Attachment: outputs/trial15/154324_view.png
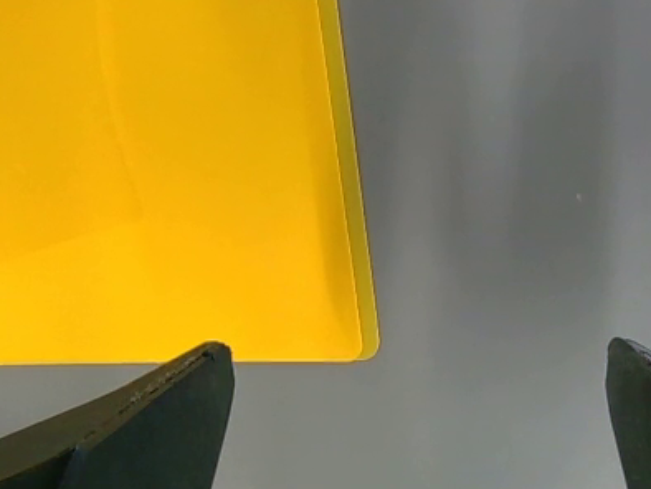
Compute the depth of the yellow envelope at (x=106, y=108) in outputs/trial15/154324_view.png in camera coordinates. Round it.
about 24 cm

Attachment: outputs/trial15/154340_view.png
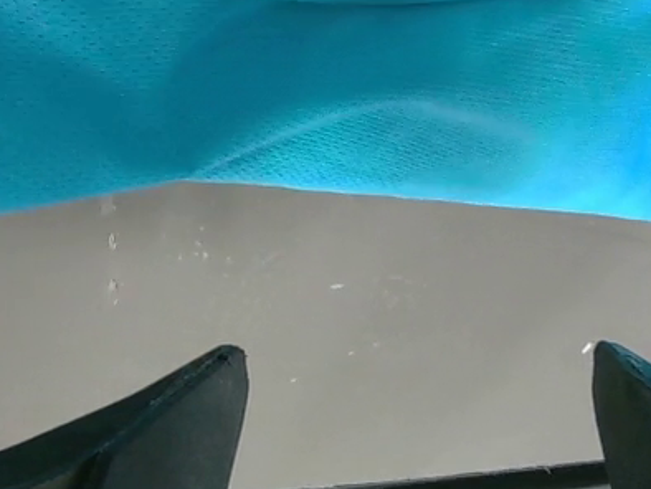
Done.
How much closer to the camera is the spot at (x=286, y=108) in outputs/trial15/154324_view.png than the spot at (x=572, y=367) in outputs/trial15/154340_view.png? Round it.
8 cm

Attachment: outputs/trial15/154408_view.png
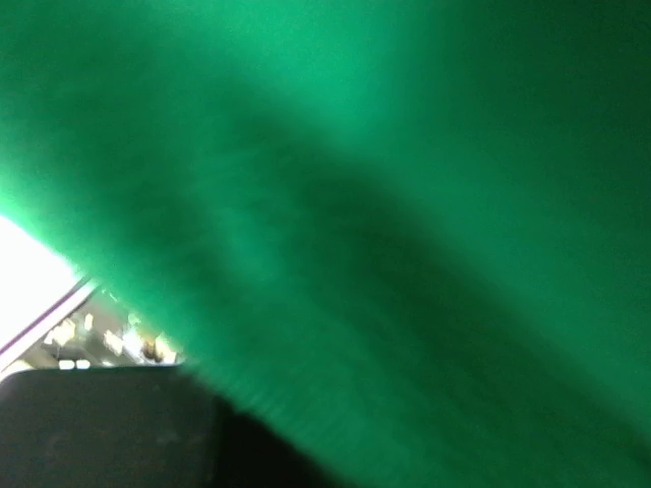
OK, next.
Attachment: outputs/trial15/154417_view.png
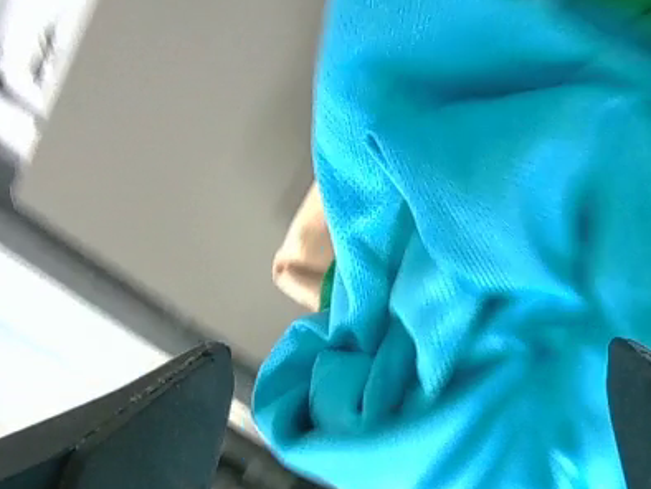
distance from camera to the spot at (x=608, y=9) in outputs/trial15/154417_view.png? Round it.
about 14 cm

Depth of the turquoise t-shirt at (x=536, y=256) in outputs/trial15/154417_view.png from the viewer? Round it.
about 14 cm

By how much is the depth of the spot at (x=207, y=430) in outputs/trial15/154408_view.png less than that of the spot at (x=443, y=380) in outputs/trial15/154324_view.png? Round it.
18 cm

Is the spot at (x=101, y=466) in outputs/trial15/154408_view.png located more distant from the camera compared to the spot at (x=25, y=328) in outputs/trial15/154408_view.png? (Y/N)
N

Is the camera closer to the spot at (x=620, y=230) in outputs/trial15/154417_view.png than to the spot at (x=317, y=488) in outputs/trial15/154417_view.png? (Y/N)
Y

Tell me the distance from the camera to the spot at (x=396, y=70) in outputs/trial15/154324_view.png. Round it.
about 20 cm

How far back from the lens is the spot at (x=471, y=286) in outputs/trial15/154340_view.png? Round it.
about 22 cm

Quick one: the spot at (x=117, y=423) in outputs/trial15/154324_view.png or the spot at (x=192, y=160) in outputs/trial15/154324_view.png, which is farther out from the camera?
the spot at (x=192, y=160) in outputs/trial15/154324_view.png

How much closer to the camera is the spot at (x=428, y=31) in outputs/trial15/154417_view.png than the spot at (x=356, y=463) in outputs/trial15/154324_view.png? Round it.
9 cm

